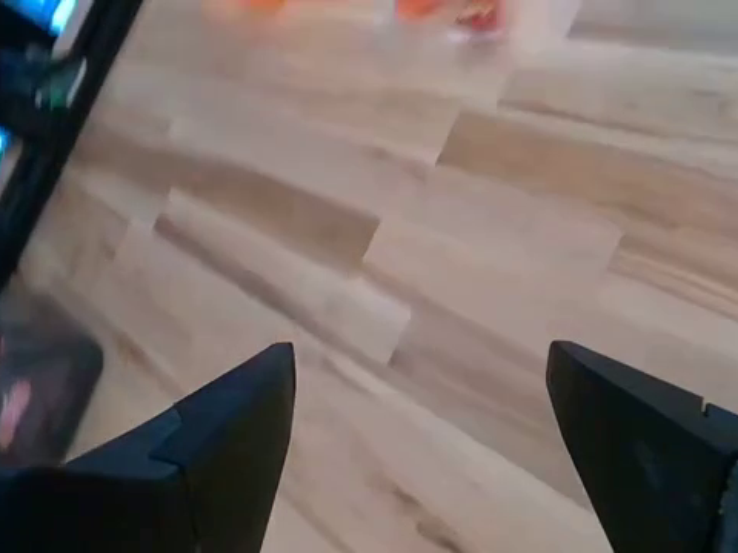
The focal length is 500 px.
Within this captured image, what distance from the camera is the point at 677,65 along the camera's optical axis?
0.25m

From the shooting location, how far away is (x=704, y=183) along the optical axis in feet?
0.74

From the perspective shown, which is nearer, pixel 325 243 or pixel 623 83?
pixel 623 83

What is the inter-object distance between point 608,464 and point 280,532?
27.2 centimetres

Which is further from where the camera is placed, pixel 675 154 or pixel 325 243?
pixel 325 243

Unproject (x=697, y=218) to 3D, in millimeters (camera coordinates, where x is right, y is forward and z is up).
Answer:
(152, 226, 27)

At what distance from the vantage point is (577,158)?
0.26 meters

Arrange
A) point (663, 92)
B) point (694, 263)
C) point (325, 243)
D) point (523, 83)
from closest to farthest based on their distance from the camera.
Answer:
point (694, 263), point (663, 92), point (523, 83), point (325, 243)

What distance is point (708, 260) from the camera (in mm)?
219

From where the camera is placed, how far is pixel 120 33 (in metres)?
0.58

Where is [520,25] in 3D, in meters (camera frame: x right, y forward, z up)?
(0.093, 0.302, 0.154)

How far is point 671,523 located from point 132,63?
639 millimetres

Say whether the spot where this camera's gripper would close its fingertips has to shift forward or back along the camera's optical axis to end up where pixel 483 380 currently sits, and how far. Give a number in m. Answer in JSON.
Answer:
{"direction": "forward", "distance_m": 0.152}

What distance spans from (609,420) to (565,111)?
0.768 ft

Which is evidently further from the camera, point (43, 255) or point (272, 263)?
point (43, 255)

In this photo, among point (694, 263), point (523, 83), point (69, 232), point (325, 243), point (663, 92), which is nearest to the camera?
point (694, 263)

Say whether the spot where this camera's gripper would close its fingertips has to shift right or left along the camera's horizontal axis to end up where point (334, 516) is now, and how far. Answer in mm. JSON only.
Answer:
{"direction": "left", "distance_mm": 34}

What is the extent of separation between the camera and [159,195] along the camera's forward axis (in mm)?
466

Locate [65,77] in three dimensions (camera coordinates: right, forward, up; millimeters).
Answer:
(-352, 585, 231)

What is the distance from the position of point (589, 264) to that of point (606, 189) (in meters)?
0.04

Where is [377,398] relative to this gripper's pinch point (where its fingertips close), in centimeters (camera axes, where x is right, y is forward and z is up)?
(-0.9, 18.3, -5.3)

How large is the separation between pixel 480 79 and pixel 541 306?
0.15 metres

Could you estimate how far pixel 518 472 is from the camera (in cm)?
24.0

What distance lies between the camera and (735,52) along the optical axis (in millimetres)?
233

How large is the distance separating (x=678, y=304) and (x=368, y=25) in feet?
0.95

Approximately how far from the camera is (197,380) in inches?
14.85

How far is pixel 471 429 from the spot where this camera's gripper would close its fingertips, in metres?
0.17
